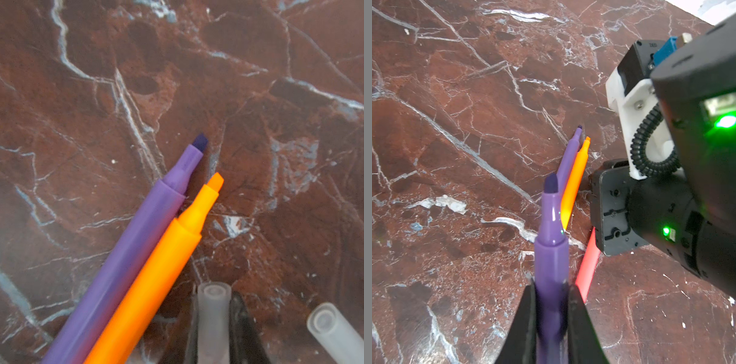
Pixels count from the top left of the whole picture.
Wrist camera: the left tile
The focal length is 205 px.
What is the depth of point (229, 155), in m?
0.101
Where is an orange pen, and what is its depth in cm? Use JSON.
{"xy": [154, 277], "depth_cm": 8.7}
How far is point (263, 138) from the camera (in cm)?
10.2
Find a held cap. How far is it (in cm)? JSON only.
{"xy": [212, 314], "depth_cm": 8.9}
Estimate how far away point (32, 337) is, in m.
0.098
